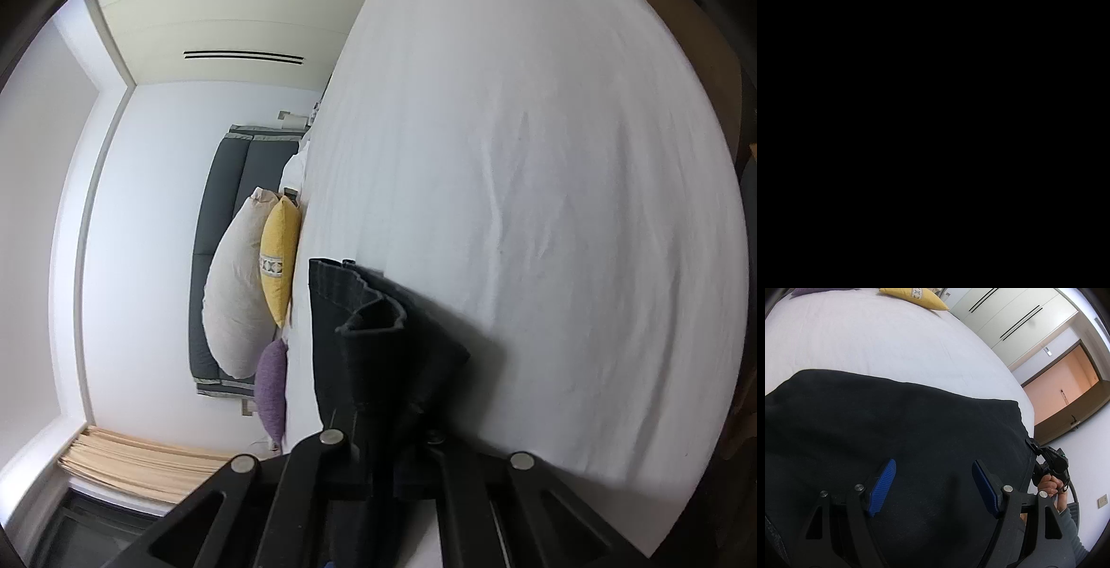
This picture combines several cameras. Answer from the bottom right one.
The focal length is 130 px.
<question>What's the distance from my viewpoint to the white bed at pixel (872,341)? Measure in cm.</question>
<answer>18.7</answer>
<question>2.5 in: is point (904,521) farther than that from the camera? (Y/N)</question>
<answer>Y</answer>
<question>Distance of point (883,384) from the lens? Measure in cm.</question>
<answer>15.1</answer>
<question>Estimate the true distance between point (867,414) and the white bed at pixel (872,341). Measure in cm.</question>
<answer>16.1</answer>
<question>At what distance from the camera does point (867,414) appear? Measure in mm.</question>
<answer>127</answer>
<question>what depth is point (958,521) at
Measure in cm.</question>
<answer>11.5</answer>
